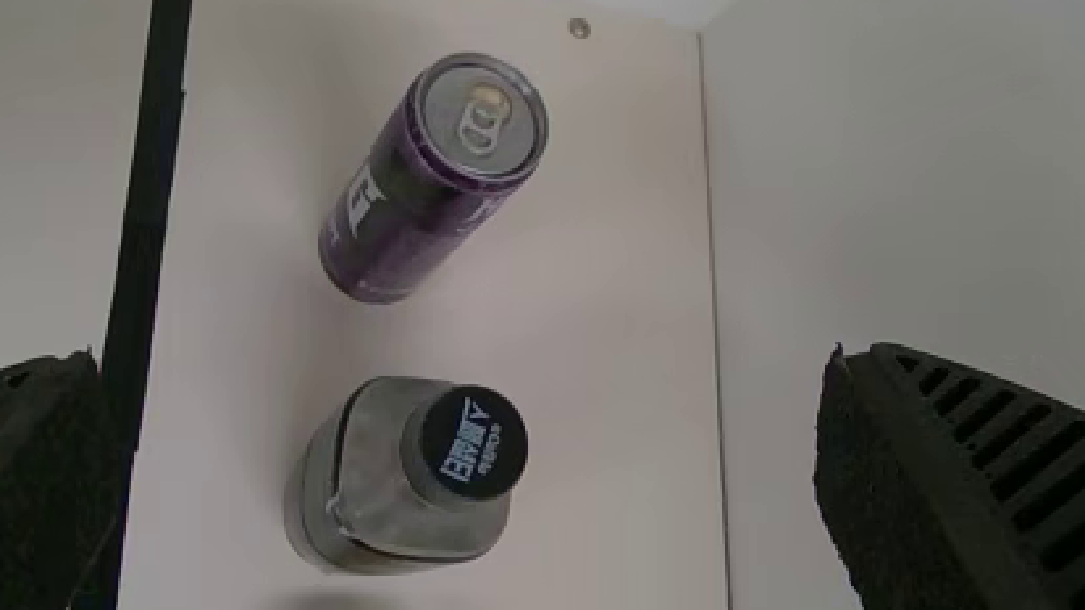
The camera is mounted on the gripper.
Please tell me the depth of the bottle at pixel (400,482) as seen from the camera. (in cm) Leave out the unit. 35.0
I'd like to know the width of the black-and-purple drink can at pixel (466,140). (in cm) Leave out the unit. 5.3
